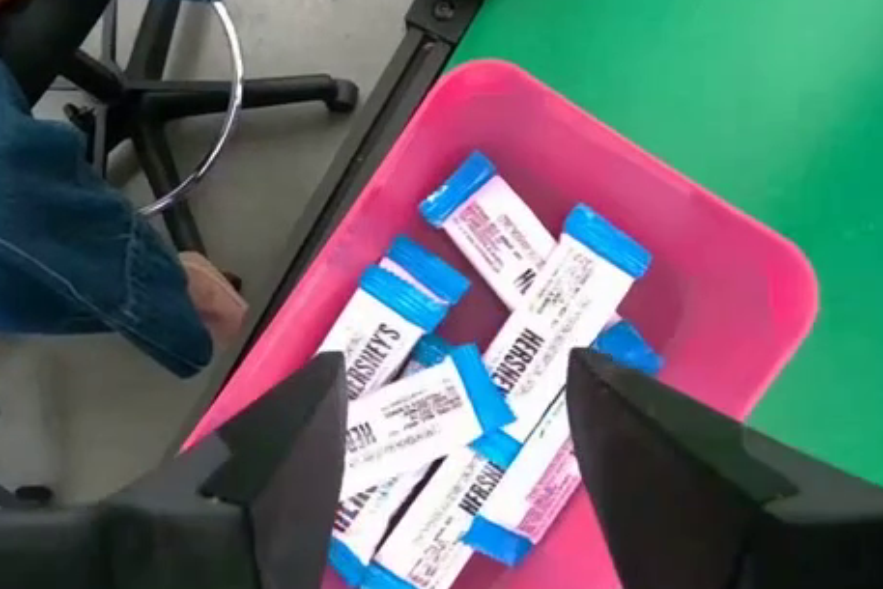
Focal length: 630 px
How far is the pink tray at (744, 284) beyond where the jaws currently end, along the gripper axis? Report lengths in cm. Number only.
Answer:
8.8
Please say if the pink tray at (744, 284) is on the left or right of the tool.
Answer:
right
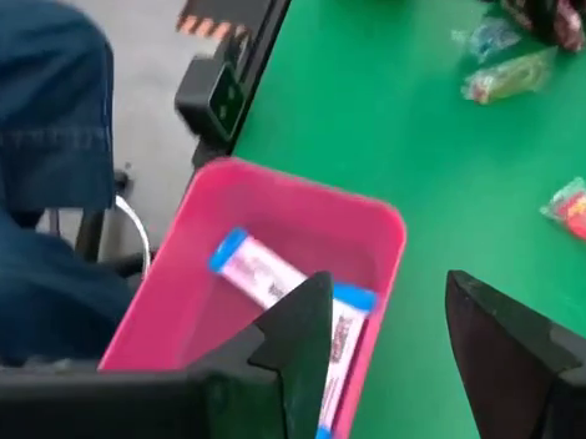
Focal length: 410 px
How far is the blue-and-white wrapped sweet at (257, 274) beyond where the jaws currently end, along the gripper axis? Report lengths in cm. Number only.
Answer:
14.3
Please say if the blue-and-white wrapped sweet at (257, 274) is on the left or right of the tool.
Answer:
left
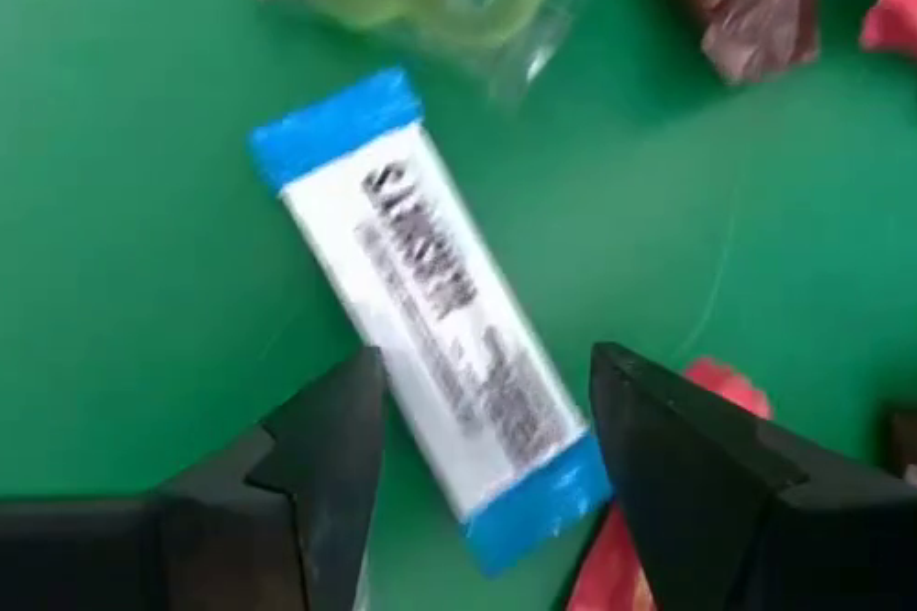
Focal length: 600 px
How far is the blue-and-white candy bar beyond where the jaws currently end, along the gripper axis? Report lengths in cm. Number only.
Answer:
0.8
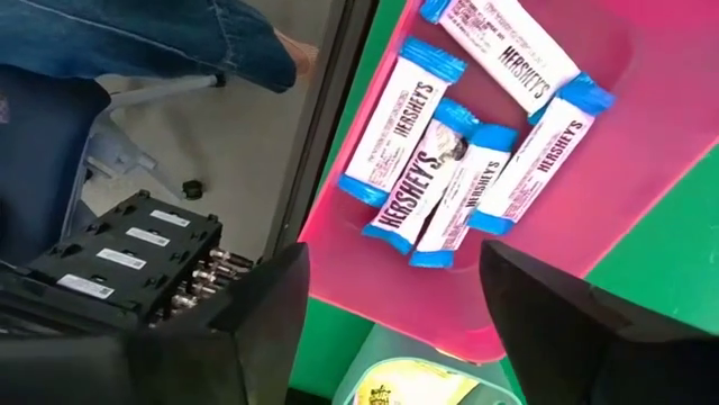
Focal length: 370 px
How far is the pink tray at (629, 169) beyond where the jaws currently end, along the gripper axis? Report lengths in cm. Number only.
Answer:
6.0
